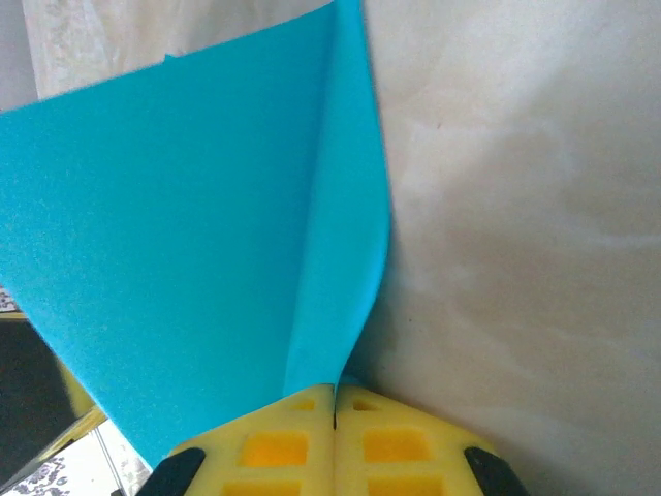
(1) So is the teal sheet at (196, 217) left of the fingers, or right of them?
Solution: left
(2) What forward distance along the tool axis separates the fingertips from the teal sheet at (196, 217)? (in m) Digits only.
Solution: 0.017
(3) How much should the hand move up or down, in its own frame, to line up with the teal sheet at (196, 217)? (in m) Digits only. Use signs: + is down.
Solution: -0.040
